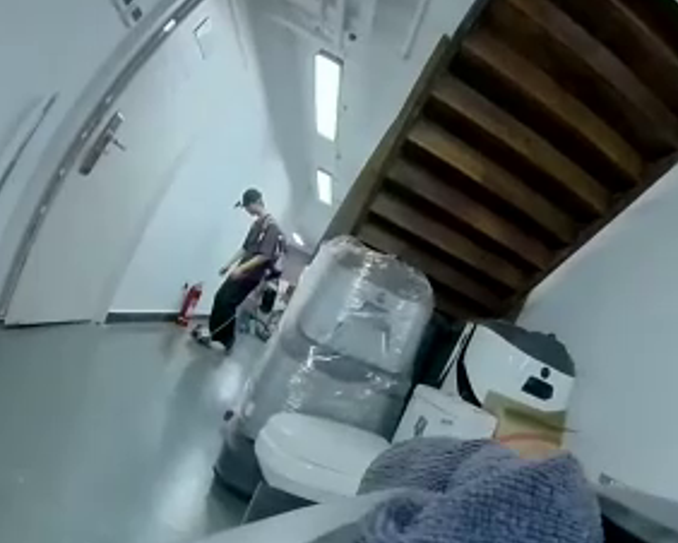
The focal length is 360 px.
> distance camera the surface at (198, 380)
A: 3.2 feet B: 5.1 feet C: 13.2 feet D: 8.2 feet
D
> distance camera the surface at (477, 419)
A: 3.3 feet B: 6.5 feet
A
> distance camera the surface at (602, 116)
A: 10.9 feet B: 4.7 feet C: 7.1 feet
B
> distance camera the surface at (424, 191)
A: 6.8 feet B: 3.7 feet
A
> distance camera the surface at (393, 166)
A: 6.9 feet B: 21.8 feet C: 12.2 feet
A
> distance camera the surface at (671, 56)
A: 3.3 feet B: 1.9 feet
A
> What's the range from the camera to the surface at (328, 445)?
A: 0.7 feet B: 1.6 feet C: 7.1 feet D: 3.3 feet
D
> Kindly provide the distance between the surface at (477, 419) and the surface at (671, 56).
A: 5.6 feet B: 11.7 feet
A
